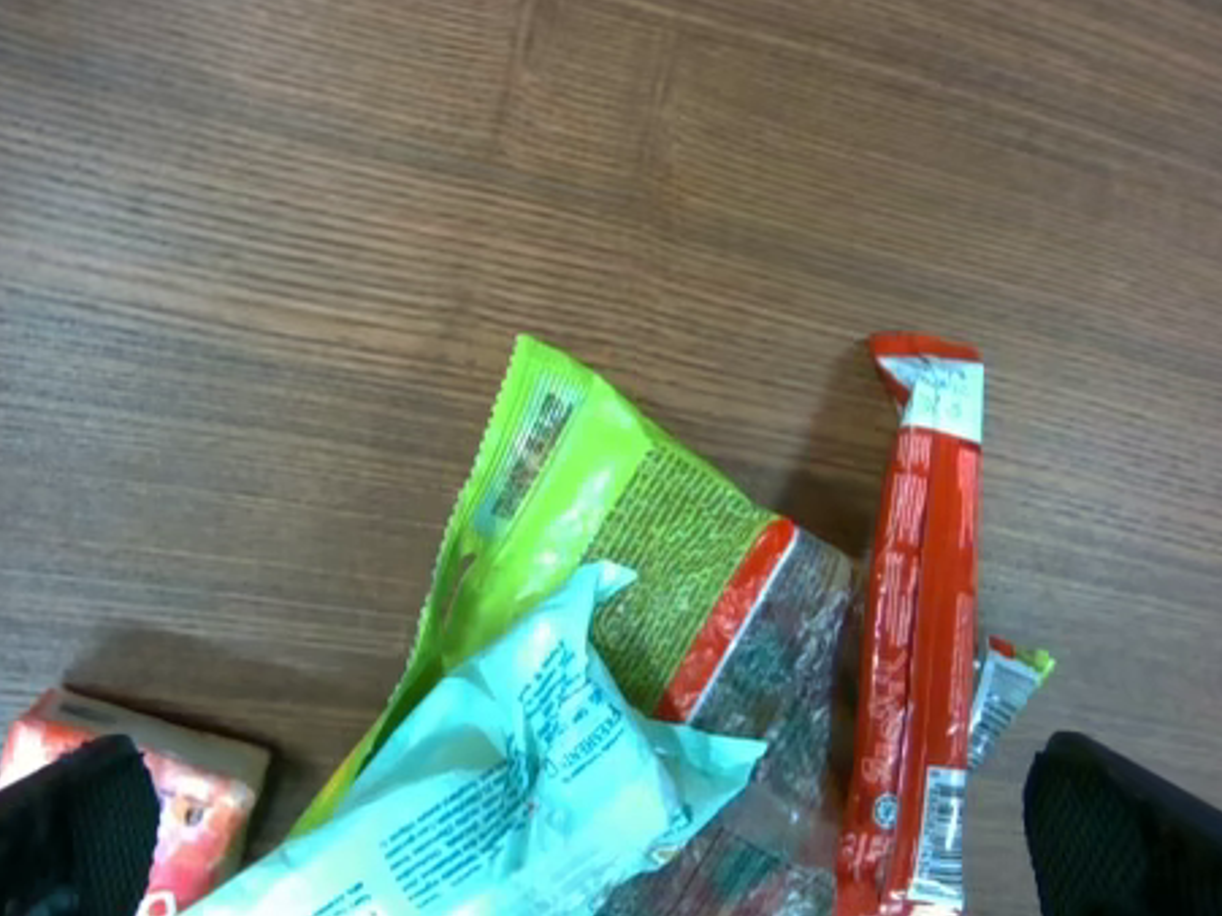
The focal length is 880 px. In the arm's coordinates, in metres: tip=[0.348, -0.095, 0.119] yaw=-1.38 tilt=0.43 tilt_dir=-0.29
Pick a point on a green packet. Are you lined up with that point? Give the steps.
Green packet: pixel (594, 513)
Spot straight below the gripper: (486, 575)
Error right in the picture ≈ 0.025 m
Error up in the picture ≈ 0.014 m
Picture right, in the arm's axes = (cos(yaw), sin(yaw)) = (cos(-1.38), sin(-1.38)) = (0.190, -0.982)
Picture up, in the arm's axes = (-sin(yaw), cos(yaw)) = (0.982, 0.190)
Move = error right × picture right + error up × picture up = 0.025 × (0.190, -0.982) + 0.014 × (0.982, 0.190) = (0.018, -0.022) m
Goal = tip + move = (0.348, -0.095) + (0.018, -0.022) = (0.366, -0.117) m
Length of the move = √(0.018² + (-0.022)²) = 0.028 m
Lined up (within 0.02 m)? 0.028 ≥ 0.02, so no
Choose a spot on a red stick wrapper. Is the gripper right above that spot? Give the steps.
Red stick wrapper: pixel (914, 635)
Spot straight below the gripper: (486, 575)
Error right in the picture ≈ 0.103 m
Error up in the picture ≈ -0.015 m
Picture right, in the arm's axes = (cos(yaw), sin(yaw)) = (cos(-1.38), sin(-1.38)) = (0.190, -0.982)
Picture up, in the arm's axes = (-sin(yaw), cos(yaw)) = (0.982, 0.190)
Move = error right × picture right + error up × picture up = 0.103 × (0.190, -0.982) + (-0.015) × (0.982, 0.190) = (0.005, -0.104) m
Goal = tip + move = (0.348, -0.095) + (0.005, -0.104) = (0.353, -0.199) m
Length of the move = √(0.005² + (-0.104)²) = 0.104 m
Lined up (within 0.02 m)? 0.104 ≥ 0.02, so no
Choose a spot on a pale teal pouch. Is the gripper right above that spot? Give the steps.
Pale teal pouch: pixel (513, 781)
Spot straight below the gripper: (486, 575)
Error right in the picture ≈ 0.002 m
Error up in the picture ≈ -0.036 m
Picture right, in the arm's axes = (cos(yaw), sin(yaw)) = (cos(-1.38), sin(-1.38)) = (0.190, -0.982)
Picture up, in the arm's axes = (-sin(yaw), cos(yaw)) = (0.982, 0.190)
Move = error right × picture right + error up × picture up = 0.002 × (0.190, -0.982) + (-0.036) × (0.982, 0.190) = (-0.035, -0.009) m
Goal = tip + move = (0.348, -0.095) + (-0.035, -0.009) = (0.313, -0.104) m
Length of the move = √((-0.035)² + (-0.009)²) = 0.036 m
Lined up (within 0.02 m)? 0.036 ≥ 0.02, so no
